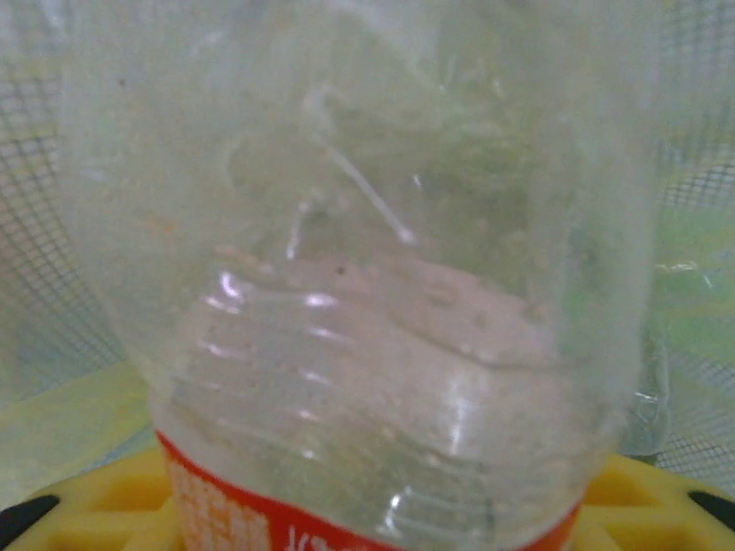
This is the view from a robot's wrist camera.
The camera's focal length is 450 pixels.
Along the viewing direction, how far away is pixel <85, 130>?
Pixel <85, 130> sits about 23.5 centimeters away.
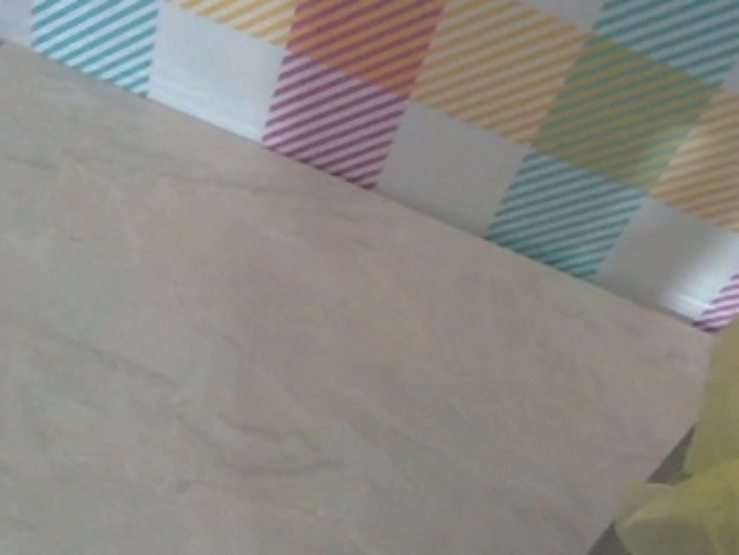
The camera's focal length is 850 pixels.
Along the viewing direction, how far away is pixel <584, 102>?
Pixel <584, 102> sits about 55.5 centimeters away.
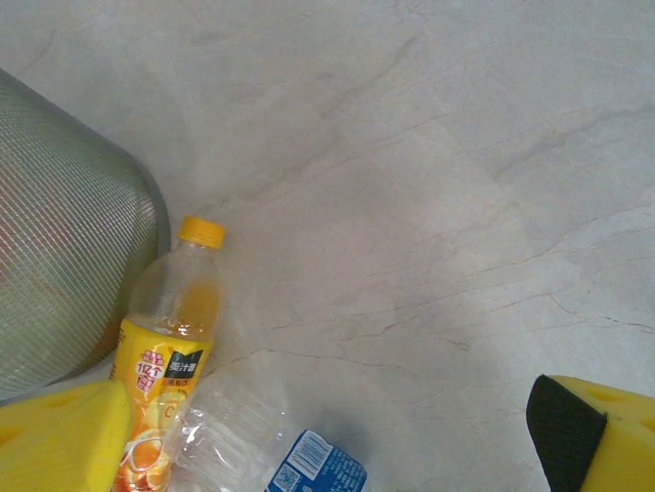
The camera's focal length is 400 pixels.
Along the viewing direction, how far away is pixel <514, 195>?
Pixel <514, 195> sits about 27.8 centimeters away.
